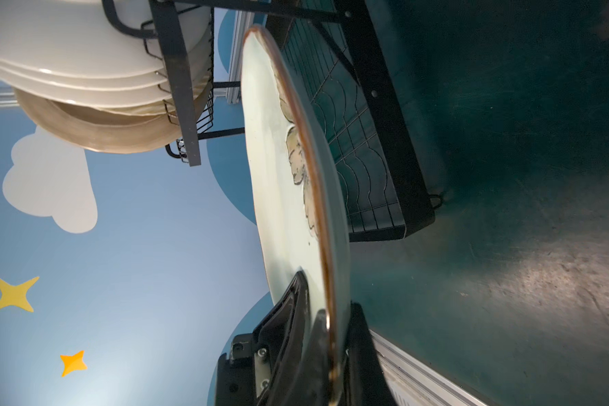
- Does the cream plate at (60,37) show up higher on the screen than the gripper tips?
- yes
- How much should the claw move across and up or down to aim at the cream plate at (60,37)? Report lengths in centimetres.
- left: 18.8 centimetres, up: 10.3 centimetres
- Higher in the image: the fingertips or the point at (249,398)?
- the fingertips
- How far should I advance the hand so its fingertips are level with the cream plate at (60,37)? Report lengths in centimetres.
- ~12.8 centimetres
